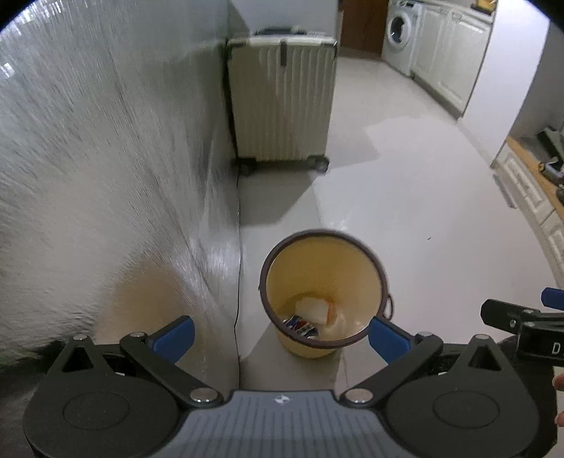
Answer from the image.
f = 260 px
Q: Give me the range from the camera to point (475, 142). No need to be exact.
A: around 124 centimetres
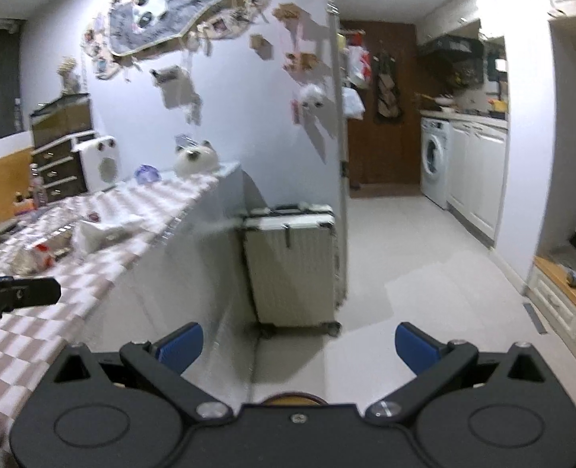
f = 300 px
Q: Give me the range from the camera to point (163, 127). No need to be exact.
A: around 119 centimetres
